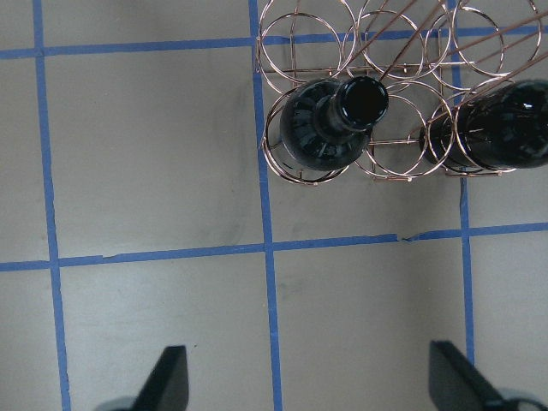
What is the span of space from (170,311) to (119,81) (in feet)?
0.88

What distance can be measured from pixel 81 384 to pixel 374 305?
0.35 meters

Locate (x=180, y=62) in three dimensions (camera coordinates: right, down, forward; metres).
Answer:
(-0.113, -0.160, 0.451)

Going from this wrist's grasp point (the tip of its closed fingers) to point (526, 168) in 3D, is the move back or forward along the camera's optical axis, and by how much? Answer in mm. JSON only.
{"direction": "forward", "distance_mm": 156}

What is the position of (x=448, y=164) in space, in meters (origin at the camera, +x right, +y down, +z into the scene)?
(0.182, -0.041, 0.426)

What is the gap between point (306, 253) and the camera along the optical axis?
1.535ft

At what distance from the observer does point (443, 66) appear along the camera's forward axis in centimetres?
46.8

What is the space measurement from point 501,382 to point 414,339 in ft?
0.41

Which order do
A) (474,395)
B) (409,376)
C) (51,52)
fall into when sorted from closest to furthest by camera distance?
(474,395) < (51,52) < (409,376)

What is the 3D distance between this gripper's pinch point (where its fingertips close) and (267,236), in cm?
30.7

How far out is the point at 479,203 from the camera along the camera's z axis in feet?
1.57

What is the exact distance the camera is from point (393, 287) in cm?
47.5

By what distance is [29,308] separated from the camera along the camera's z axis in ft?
1.48

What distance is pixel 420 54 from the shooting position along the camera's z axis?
0.47 metres

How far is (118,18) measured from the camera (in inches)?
17.54

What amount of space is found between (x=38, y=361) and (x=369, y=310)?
0.39 m

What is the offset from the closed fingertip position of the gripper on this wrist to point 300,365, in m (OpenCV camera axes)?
(0.014, 0.133, 0.312)

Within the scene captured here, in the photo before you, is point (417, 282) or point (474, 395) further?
point (417, 282)

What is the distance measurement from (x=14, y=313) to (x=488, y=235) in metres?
0.56

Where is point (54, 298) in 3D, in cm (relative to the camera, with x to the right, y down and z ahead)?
(-25.8, 10.9, 45.3)

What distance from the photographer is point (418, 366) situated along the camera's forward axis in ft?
1.58

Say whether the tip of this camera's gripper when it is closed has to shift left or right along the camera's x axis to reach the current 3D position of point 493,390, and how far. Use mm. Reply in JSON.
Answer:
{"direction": "right", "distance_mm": 51}

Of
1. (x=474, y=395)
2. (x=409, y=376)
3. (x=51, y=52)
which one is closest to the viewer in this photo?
(x=474, y=395)

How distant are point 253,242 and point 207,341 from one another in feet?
0.42

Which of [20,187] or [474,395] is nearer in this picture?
[474,395]

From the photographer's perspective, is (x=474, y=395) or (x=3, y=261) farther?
(x=3, y=261)

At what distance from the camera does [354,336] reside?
18.68 inches
